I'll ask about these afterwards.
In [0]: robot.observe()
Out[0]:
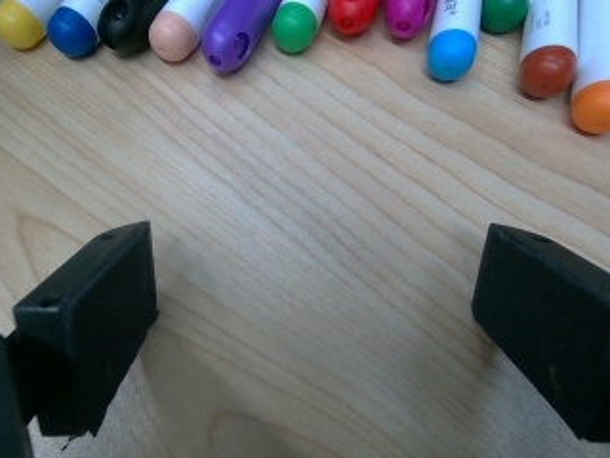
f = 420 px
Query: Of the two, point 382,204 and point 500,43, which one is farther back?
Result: point 500,43
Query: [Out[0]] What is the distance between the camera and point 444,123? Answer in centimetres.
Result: 13.3
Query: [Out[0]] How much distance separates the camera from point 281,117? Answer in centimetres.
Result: 13.0
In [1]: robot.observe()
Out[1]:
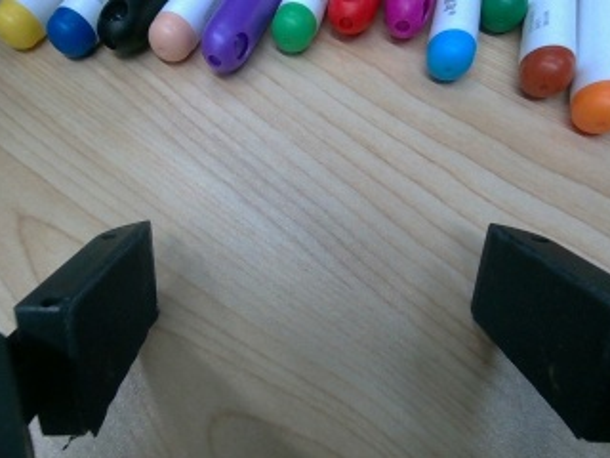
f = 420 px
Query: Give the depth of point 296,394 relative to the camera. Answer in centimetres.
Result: 9.3
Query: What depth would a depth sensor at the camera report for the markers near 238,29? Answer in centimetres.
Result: 12.8
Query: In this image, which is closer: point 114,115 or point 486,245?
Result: point 486,245
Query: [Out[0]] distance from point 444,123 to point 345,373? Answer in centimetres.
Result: 8.3
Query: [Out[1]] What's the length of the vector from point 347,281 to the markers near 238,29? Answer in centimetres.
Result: 8.5
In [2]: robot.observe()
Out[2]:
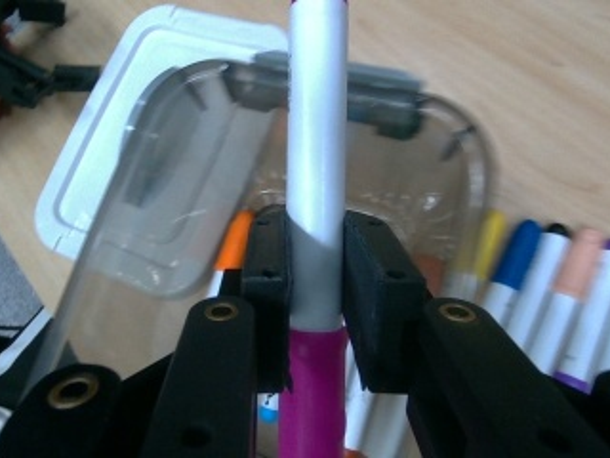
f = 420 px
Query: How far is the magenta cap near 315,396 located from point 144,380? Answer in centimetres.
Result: 4.4
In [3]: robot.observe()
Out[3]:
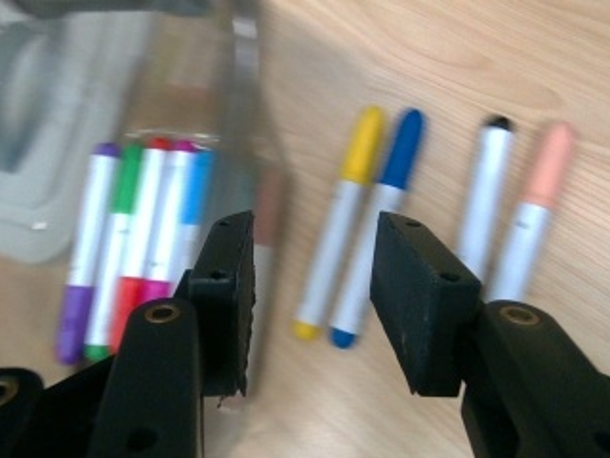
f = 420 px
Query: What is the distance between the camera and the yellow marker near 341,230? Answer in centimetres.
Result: 22.9
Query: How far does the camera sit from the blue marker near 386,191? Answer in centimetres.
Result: 22.6
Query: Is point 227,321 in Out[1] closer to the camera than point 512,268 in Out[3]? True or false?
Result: True.
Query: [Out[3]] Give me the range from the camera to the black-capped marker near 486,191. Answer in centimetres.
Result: 21.8
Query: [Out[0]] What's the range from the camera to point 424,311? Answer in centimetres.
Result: 10.4
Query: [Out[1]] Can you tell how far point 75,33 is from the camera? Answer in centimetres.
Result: 12.9
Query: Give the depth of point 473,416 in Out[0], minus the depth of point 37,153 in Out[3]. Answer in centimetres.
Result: -19.4
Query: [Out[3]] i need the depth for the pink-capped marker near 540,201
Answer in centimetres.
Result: 21.5
